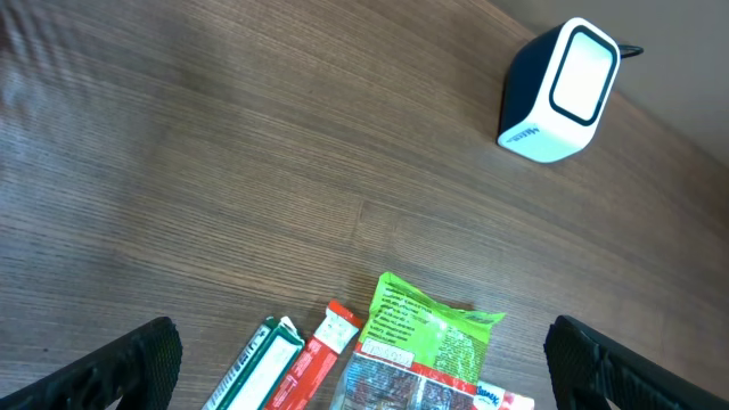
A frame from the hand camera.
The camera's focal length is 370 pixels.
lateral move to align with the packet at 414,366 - right 4.2 centimetres
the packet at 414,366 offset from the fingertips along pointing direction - 14.8 centimetres
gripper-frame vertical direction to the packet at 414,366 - down
